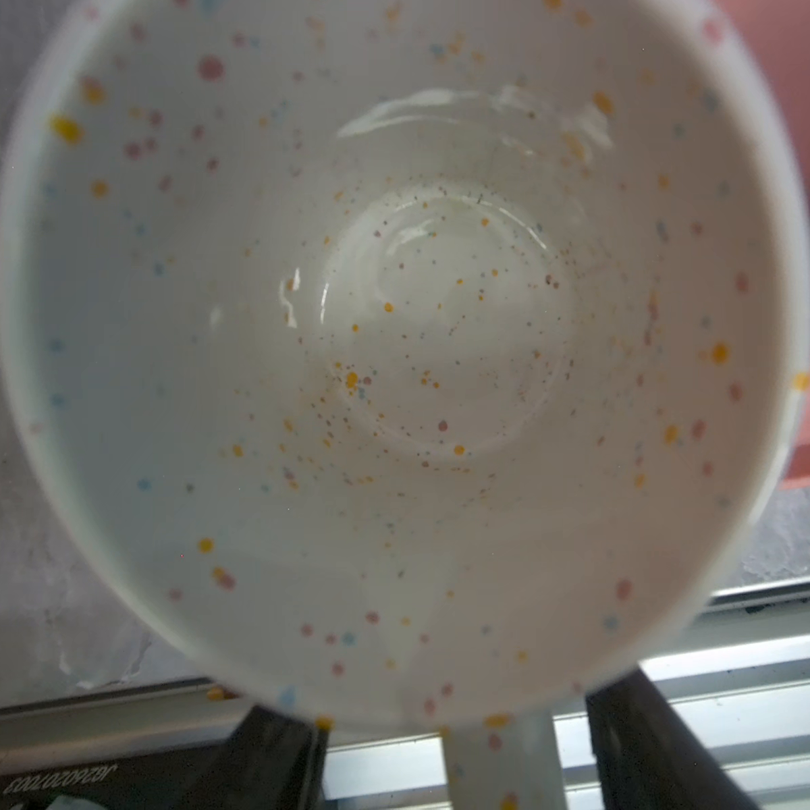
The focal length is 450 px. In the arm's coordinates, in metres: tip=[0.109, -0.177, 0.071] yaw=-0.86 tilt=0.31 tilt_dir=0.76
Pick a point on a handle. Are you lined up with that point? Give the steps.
Handle: pixel (495, 765)
Where the gripper would land: (456, 659)
Offset right in the image: about 0.006 m
Offset up in the image: about 0.005 m, ignoring height (the point only appears below the landing spot because of the viewpoint)
Image right, in the arm's axes = (cos(yaw), sin(yaw)) = (cos(-0.86), sin(-0.86)) = (0.652, -0.758)
Image up, in the arm's axes = (-sin(yaw), cos(yaw)) = (0.758, 0.652)
Move = offset right * image right + offset up * image up = 0.006 * (0.652, -0.758) + 0.005 * (0.758, 0.652) = (0.008, -0.001) m
New position = tip + move = (0.109, -0.177) + (0.008, -0.001) = (0.117, -0.178) m
Distance to move = sqrt(0.008^2 + (-0.001)^2) = 0.008 m
Lined up (within 0.02 m)? 0.008 < 0.02, so yes
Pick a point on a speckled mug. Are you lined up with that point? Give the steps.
Speckled mug: pixel (389, 352)
Where the gripper would land: (456, 659)
Offset right in the image: about -0.020 m
Offset up in the image: about 0.057 m
Image right, in the arm's axes = (cos(yaw), sin(yaw)) = (cos(-0.86), sin(-0.86)) = (0.652, -0.758)
Image up, in the arm's axes = (-sin(yaw), cos(yaw)) = (0.758, 0.652)
Move = offset right * image right + offset up * image up = -0.020 * (0.652, -0.758) + 0.057 * (0.758, 0.652) = (0.030, 0.052) m
New position = tip + move = (0.109, -0.177) + (0.030, 0.052) = (0.139, -0.125) m
Distance to move = sqrt(0.030^2 + 0.052^2) = 0.060 m
Lined up (within 0.02 m)? 0.060 >= 0.02, so no
